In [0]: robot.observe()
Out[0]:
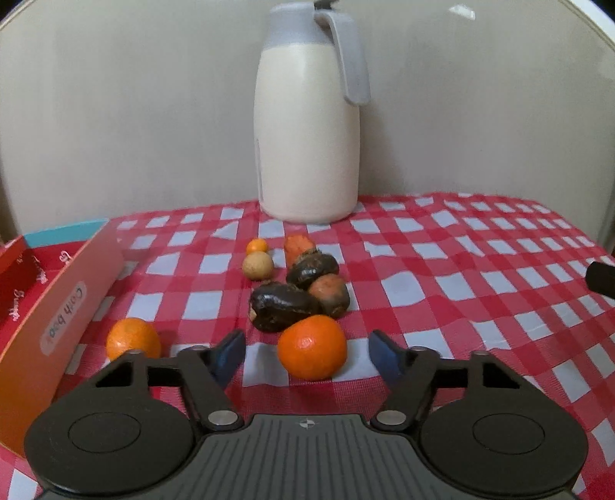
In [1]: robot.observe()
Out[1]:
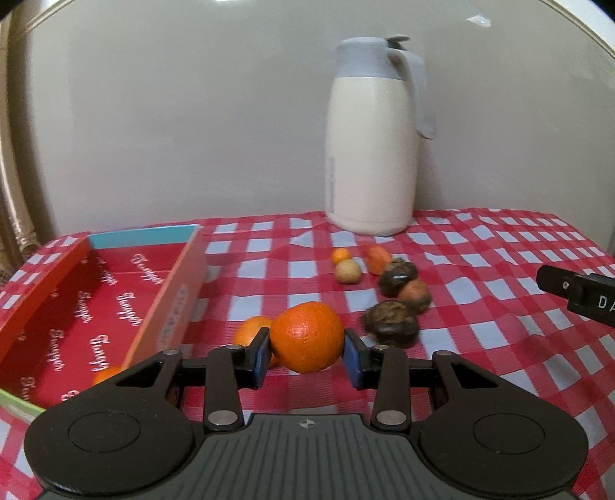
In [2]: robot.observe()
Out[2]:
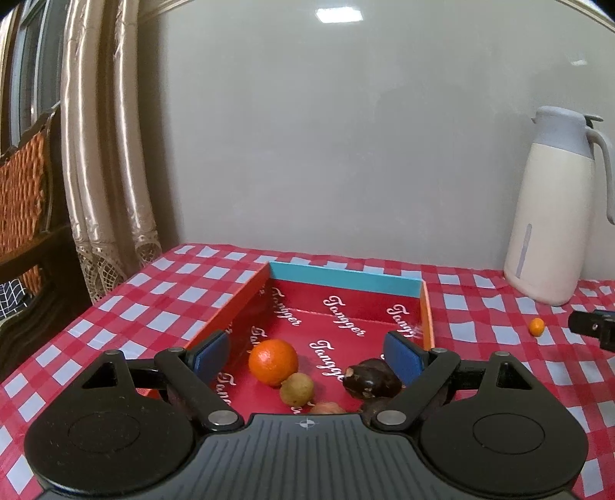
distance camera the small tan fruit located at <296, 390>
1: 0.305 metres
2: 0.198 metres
2
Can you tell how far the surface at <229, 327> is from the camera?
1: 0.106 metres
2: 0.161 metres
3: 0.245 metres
3
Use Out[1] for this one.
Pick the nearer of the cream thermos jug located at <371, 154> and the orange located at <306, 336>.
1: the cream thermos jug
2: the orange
2
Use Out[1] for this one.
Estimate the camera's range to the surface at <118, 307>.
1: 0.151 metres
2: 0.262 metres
2
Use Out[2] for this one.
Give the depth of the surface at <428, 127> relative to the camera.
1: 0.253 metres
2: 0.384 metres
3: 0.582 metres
2
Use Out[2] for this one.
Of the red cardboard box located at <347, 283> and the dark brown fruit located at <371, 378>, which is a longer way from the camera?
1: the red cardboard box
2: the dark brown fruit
1
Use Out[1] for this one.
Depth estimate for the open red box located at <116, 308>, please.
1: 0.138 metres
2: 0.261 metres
2
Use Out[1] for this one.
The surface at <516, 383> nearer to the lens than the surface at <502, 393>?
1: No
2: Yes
1
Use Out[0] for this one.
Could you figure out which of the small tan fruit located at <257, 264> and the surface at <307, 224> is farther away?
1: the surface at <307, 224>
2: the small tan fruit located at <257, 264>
1
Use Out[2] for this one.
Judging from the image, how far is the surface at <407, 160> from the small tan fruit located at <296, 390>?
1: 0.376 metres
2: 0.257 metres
1
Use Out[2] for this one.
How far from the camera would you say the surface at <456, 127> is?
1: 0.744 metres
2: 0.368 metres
2
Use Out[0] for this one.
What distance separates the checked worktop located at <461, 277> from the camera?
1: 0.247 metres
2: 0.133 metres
1
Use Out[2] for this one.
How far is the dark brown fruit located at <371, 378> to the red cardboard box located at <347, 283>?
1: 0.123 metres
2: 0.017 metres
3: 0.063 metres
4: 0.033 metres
1
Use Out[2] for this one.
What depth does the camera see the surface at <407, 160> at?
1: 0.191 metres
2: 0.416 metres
2
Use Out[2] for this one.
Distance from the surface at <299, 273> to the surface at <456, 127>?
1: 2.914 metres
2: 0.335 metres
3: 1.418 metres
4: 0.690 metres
2
